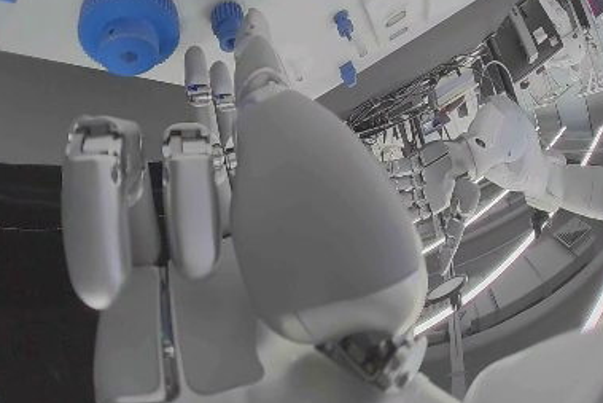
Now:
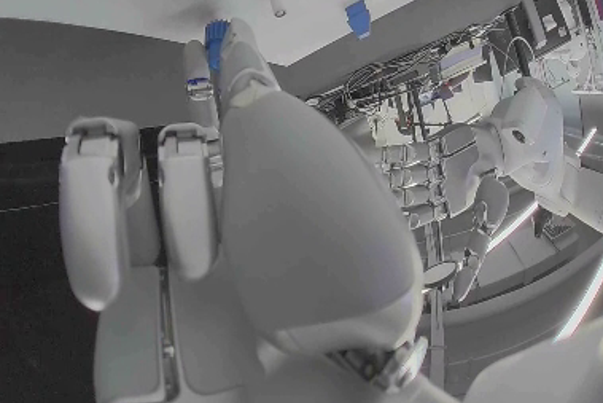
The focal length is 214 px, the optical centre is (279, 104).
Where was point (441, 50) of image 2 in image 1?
[431, 81]
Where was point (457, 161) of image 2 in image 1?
[434, 169]
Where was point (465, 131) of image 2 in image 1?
[439, 145]
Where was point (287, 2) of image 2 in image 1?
[301, 70]
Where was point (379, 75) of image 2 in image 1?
[378, 109]
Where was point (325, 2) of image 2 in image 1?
[324, 67]
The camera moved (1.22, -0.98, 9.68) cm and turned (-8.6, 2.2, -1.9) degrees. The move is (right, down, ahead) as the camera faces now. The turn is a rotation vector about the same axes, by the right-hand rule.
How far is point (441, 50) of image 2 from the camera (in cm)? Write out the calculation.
Match in image 1: (431, 81)
Lens distortion: too large to triangulate
Depth by eye: about 51.1 cm
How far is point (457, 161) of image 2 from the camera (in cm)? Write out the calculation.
Match in image 1: (434, 169)
Lens distortion: too large to triangulate
Depth by eye: about 20.3 cm
